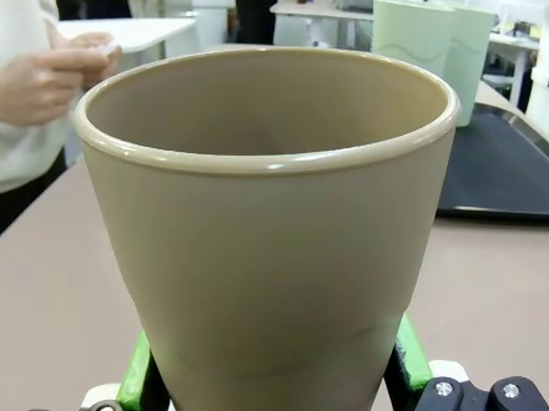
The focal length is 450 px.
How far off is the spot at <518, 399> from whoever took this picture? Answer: The camera is 0.086 meters from the spot at <518, 399>.
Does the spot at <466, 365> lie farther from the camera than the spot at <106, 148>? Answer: yes
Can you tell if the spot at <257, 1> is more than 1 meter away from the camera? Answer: yes
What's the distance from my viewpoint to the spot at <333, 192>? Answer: 0.064 meters, roughly.
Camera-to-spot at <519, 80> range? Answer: Depth: 2.242 meters.
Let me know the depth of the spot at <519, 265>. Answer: I'd say 0.313 meters.
